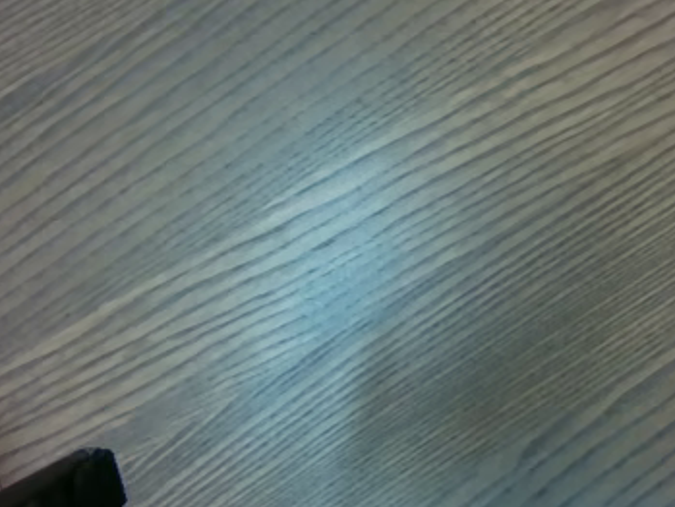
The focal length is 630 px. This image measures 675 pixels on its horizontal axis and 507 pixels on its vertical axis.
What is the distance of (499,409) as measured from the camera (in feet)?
0.99

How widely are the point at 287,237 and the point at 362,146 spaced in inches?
2.35

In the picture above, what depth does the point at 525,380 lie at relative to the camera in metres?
0.30

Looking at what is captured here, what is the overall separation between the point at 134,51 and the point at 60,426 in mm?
193

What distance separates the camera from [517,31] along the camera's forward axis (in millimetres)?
315

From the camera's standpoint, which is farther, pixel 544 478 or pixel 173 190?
pixel 173 190

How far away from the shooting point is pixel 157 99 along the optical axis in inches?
13.11

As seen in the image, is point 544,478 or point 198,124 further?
point 198,124

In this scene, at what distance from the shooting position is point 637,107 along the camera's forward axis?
12.02 inches

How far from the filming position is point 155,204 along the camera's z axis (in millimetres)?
328

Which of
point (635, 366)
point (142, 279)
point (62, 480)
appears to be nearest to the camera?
point (62, 480)

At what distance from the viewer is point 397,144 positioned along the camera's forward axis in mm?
317

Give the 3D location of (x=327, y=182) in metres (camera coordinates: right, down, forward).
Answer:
(-0.004, -0.036, 0.319)

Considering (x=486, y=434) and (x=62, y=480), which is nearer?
(x=62, y=480)

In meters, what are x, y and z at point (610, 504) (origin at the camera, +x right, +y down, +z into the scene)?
(0.133, 0.122, 0.291)

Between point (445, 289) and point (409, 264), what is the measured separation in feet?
0.07

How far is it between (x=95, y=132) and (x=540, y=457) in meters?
0.28

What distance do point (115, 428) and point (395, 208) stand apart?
0.577 ft

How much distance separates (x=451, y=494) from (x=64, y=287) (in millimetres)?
218

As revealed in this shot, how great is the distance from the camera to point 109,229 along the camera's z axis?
33.0 centimetres

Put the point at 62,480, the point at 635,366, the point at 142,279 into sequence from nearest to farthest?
1. the point at 62,480
2. the point at 635,366
3. the point at 142,279

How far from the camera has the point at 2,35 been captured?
34.5 cm

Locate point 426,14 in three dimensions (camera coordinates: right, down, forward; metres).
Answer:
(0.047, -0.123, 0.321)
